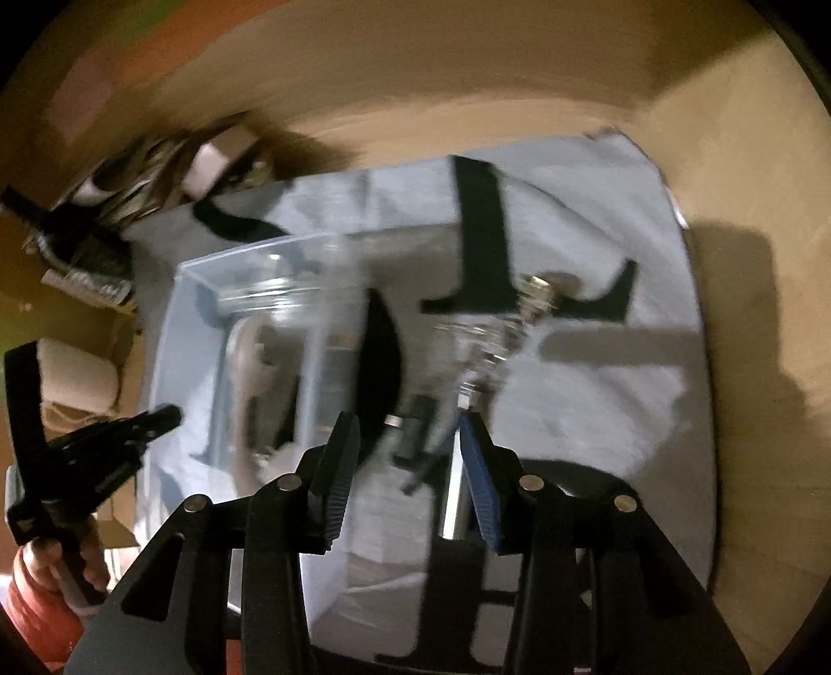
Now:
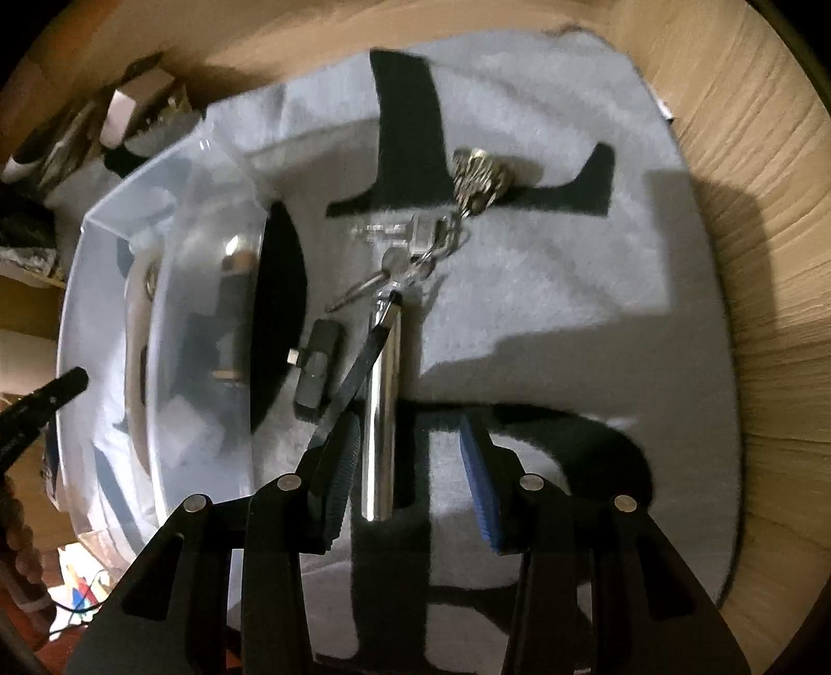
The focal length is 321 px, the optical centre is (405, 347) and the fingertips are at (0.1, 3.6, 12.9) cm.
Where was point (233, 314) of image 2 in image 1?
[340, 382]
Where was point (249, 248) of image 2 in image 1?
[354, 328]
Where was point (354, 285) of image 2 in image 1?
[443, 370]
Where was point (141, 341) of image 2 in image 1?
[247, 392]
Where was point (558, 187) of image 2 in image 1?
[592, 299]
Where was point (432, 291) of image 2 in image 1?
[501, 379]
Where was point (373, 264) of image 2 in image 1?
[458, 356]
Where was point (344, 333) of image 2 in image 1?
[434, 406]
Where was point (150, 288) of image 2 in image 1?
[258, 348]
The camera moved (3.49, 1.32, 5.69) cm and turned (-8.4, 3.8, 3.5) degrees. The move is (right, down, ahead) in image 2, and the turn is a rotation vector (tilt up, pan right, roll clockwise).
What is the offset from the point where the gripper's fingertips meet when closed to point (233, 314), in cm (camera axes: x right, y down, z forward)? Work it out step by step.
Same point in image 1: (340, 382)
Lens distortion: too large to triangulate
Estimated depth ~ 14.8 cm
Right of the camera ~ -8.8 cm
Down from the camera ~ -1.7 cm
From the fingertips = (right, down, depth) - fingertips = (-8.8, -1.7, 14.8) - (0.1, 3.6, 12.9) = (-8.9, -5.3, 1.9) cm
Between the fingers? no
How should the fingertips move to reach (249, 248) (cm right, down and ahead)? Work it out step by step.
Same point in image 1: (354, 328)
Lens distortion: too large to triangulate
Estimated depth ~ 15.8 cm
Right of the camera ~ -8.7 cm
Down from the camera ~ -5.5 cm
From the fingertips = (right, down, depth) - fingertips = (-8.7, -5.5, 15.8) - (0.1, 3.6, 12.9) = (-8.8, -9.1, 2.9) cm
Between the fingers? no
